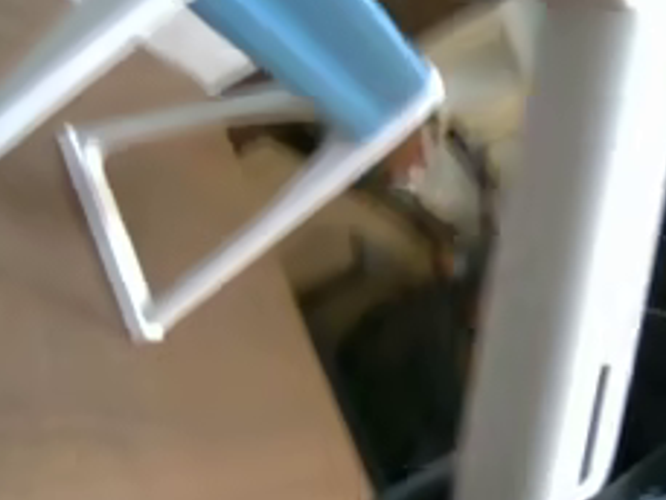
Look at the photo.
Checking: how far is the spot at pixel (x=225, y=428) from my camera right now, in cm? 76.2 cm.
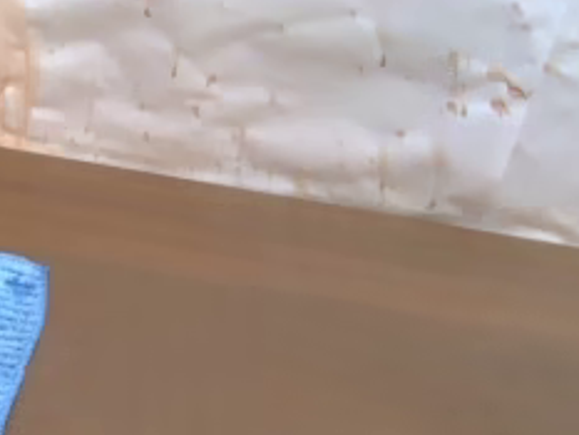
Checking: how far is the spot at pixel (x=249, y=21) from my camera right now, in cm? 59.1 cm.
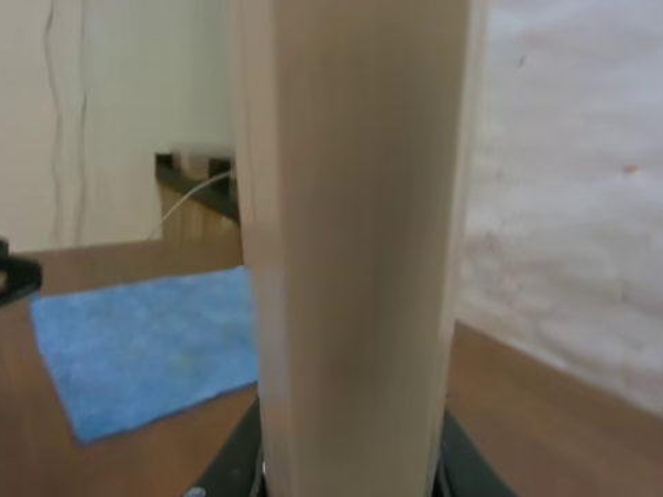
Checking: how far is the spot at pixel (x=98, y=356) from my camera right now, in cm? 48.1 cm.
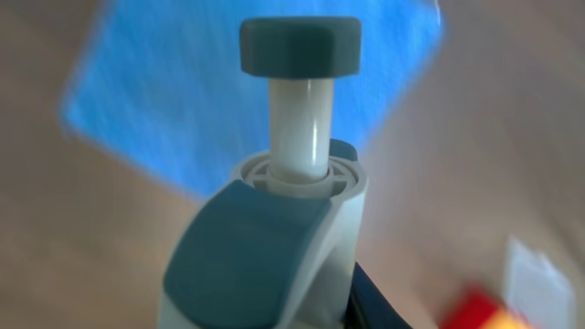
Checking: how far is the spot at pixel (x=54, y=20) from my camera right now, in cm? 28.9 cm.
